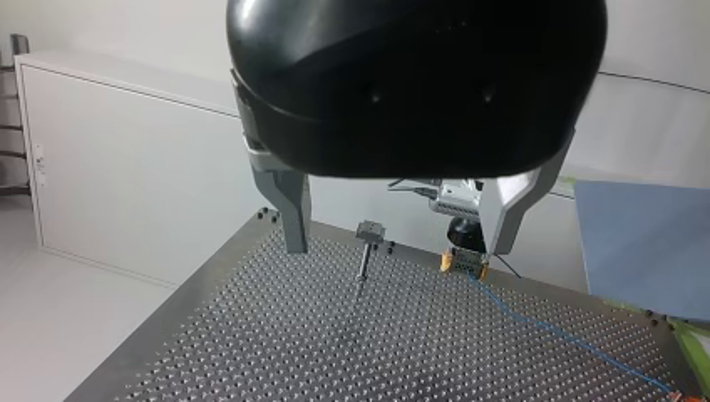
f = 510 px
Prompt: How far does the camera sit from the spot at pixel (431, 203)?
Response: Roughly 632 mm.

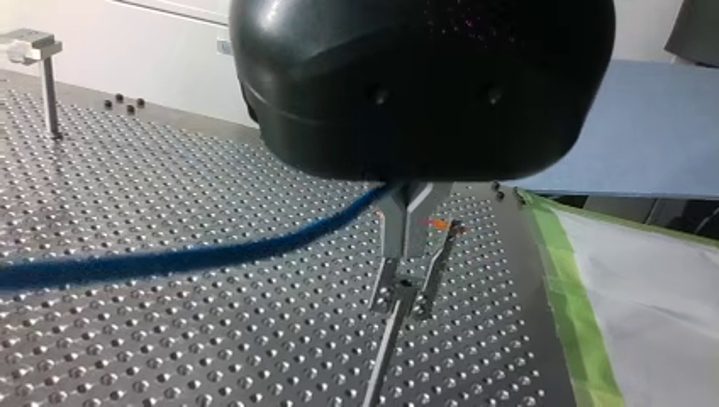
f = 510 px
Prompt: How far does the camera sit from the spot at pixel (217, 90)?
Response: Roughly 1153 mm.

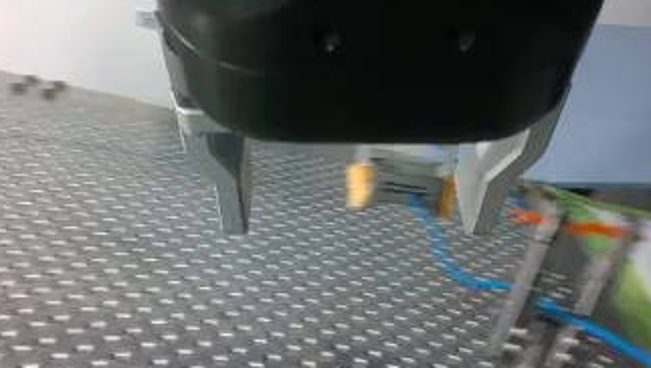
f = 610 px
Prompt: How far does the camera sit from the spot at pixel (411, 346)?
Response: Roughly 382 mm.

